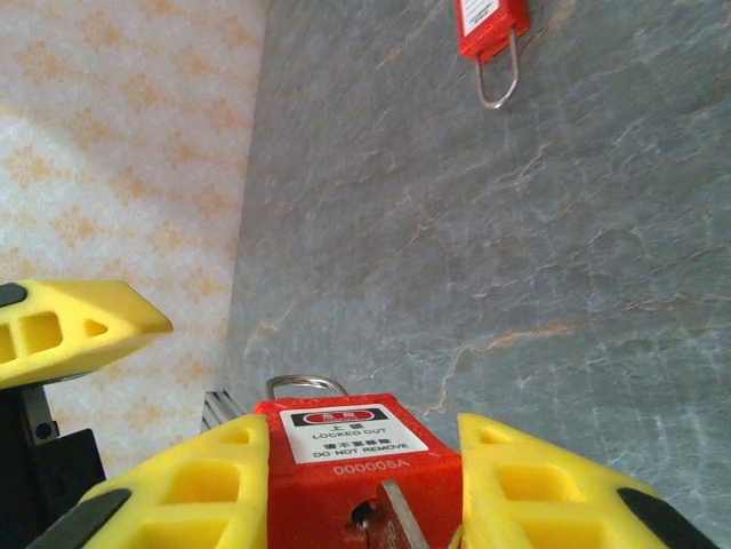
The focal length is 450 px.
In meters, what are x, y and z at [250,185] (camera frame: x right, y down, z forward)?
(-0.178, -0.126, 0.664)

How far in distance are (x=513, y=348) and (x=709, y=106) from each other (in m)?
0.139

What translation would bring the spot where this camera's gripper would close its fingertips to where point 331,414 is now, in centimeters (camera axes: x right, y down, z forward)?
(-0.9, -0.3, 0.6)

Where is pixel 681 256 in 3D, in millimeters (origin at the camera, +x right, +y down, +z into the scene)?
(126, -6, 179)

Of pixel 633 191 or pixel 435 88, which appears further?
pixel 435 88

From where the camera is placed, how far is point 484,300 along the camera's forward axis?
0.263m

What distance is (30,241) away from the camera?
610mm

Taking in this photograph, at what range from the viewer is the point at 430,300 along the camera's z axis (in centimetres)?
30.5

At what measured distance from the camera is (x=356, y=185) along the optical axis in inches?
15.83

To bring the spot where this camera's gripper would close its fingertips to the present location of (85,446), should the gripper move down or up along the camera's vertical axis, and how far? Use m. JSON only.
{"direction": "down", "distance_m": 0.034}

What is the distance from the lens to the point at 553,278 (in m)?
0.227

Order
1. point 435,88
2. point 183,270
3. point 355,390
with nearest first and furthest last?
point 435,88 → point 355,390 → point 183,270

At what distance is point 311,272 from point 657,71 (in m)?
0.341

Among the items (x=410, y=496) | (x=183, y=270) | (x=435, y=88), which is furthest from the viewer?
(x=183, y=270)

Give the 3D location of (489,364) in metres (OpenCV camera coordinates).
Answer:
(0.069, 0.054, 0.256)

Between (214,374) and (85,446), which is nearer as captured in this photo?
(85,446)

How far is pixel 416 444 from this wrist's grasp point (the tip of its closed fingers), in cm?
1.6

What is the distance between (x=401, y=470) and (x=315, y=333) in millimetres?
372

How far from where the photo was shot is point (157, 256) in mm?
700

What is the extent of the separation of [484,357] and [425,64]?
0.221 m

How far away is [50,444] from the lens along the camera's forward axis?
0.540 feet

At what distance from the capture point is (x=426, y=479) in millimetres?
66

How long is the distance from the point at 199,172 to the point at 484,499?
2.466ft

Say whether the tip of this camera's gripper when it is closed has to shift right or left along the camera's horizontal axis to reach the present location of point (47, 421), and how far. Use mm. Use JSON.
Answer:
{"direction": "left", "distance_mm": 127}

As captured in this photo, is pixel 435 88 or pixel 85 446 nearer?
pixel 85 446

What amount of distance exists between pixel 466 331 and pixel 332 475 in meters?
0.212

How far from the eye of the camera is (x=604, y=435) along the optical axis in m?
0.197
